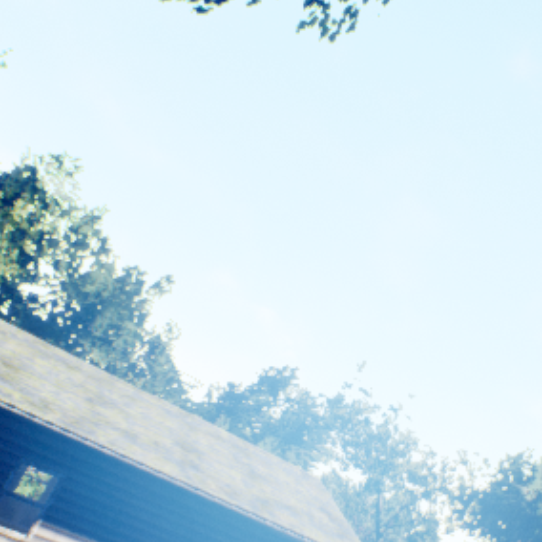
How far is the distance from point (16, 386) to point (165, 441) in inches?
145

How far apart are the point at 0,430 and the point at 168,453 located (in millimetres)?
3618

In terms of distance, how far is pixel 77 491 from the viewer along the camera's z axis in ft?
46.4

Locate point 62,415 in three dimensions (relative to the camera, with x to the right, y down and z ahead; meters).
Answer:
(-4.50, 3.30, 13.94)

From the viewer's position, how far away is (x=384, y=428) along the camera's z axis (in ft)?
183

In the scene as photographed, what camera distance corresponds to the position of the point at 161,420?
697 inches

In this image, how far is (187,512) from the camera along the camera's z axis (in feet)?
48.2

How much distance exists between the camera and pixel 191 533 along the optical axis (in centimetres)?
1456

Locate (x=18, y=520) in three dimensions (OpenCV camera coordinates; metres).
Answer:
(-9.03, 9.15, 22.37)

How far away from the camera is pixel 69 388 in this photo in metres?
16.3

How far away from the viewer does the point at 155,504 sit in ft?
47.7

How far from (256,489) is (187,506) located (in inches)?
77.9

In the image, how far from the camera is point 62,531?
45.3 ft

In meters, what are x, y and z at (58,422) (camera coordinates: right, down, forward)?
(-4.40, 3.32, 13.35)

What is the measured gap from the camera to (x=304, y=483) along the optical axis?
62.8ft
